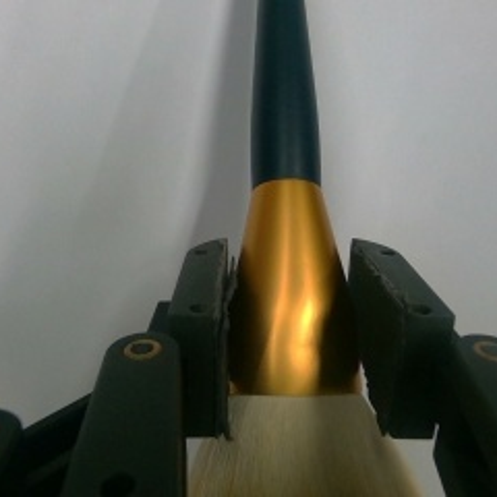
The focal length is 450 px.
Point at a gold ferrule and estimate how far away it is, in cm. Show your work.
Location: (290, 319)
Opposite edges: (283, 180), (295, 395)
Apparent size = sqrt((295 - 283)**2 + (395 - 180)**2) = 215 px
Real size ~ 4.0 cm
Distance = focal length * real size / apparent size = 450 * 4.0 / 215 = 8.4 cm
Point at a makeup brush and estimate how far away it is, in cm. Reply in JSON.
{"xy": [307, 448], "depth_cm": 6.6}
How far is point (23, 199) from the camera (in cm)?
14.4
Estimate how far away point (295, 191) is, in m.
0.09
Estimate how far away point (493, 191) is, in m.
0.15
